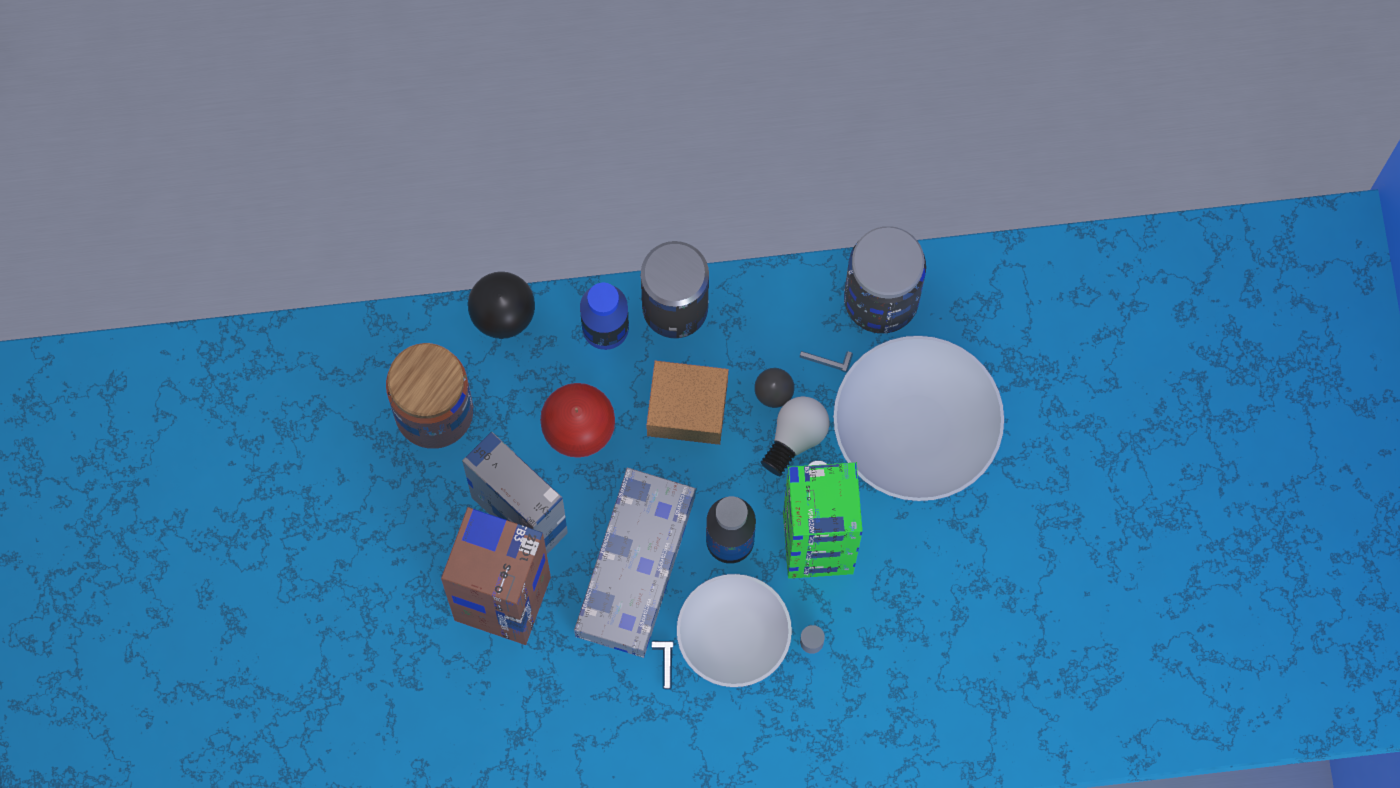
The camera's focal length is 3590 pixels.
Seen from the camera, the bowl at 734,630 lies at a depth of 3.5 m.
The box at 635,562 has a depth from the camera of 3.5 m.
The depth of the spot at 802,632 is 3.5 m.
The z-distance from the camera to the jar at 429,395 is 3.4 m.
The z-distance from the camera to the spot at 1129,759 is 3.5 m.
